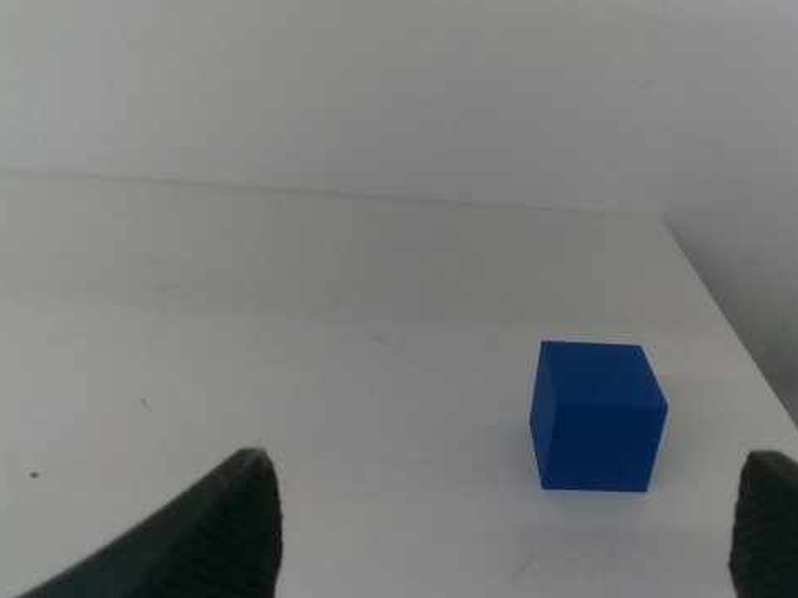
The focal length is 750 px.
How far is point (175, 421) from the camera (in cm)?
36.5
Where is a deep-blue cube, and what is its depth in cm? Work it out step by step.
Position in the image: (599, 407)
Edges: (595, 490), (602, 344)
Span in pixels = √((602 - 595)² + (490 - 344)²) = 146 px
Physical span ≈ 6.8 cm
Distance from the camera = focal length × physical span / span in pixels = 750 × 6.8 / 146 = 34.9 cm
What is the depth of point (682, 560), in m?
0.31
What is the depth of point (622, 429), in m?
0.33
